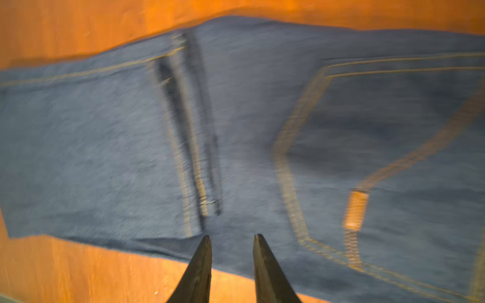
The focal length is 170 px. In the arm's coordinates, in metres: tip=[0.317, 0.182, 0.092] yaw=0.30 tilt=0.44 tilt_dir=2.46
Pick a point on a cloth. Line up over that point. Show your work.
Cloth: pixel (341, 118)
Going straight down, the gripper lands at: (250, 194)
Offset right in the picture ≈ 0.074 m
Offset up in the picture ≈ 0.068 m
Picture right, in the arm's axes = (cos(yaw), sin(yaw)) = (cos(0.30), sin(0.30)) = (0.955, 0.296)
Picture up, in the arm's axes = (-sin(yaw), cos(yaw)) = (-0.296, 0.955)
Move = offset right × picture right + offset up × picture up = 0.074 × (0.955, 0.296) + 0.068 × (-0.296, 0.955) = (0.051, 0.087) m
Target = tip + move = (0.317, 0.182) + (0.051, 0.087) = (0.368, 0.269) m
Distance to move = √(0.051² + 0.087²) = 0.101 m
Lined up to begin with (within 0.02 m)? 0.101 ≥ 0.02, so no
